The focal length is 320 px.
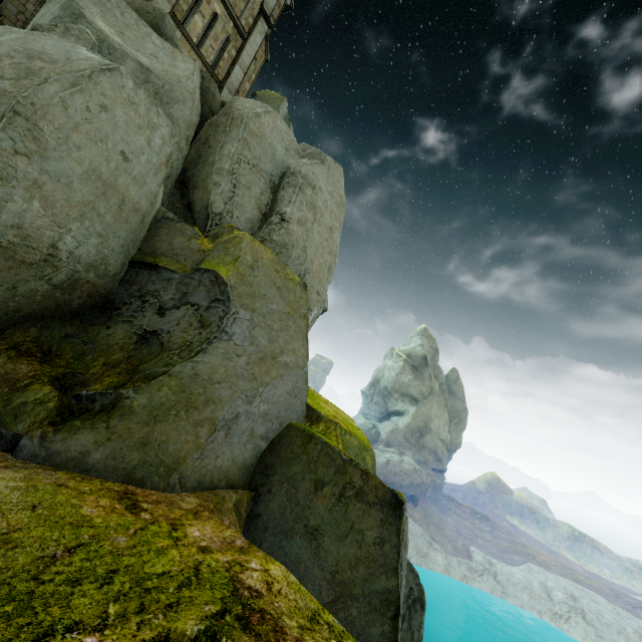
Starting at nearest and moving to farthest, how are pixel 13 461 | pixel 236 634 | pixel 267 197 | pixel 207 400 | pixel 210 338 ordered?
pixel 236 634, pixel 13 461, pixel 207 400, pixel 210 338, pixel 267 197

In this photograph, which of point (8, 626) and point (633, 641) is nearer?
point (8, 626)

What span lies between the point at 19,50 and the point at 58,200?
2870 mm

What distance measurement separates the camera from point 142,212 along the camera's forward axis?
794 centimetres

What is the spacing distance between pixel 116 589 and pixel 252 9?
25.1 m

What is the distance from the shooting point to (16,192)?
5.67 metres

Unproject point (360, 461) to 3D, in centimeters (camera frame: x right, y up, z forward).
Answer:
(116, -414, 944)

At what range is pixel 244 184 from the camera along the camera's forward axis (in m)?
12.6

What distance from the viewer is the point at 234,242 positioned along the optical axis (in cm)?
916

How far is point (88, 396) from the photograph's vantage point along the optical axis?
604cm

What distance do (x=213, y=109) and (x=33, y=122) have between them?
9828 mm

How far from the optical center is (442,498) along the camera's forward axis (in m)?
52.2

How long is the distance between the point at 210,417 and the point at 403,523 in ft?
16.1

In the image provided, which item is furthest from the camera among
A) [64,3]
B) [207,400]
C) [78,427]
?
[64,3]

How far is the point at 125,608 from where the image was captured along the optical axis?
296 centimetres

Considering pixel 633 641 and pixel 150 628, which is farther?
pixel 633 641

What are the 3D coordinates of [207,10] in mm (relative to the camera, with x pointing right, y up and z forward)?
(-5606, 15286, 15805)

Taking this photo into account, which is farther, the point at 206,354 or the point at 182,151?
the point at 182,151

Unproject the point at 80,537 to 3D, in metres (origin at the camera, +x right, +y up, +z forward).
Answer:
(-2.77, -2.49, 3.70)

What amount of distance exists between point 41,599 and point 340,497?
5666 millimetres

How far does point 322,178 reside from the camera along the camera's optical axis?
16.1 meters

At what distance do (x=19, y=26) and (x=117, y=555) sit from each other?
724 inches

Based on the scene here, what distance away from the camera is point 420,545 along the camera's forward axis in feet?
119
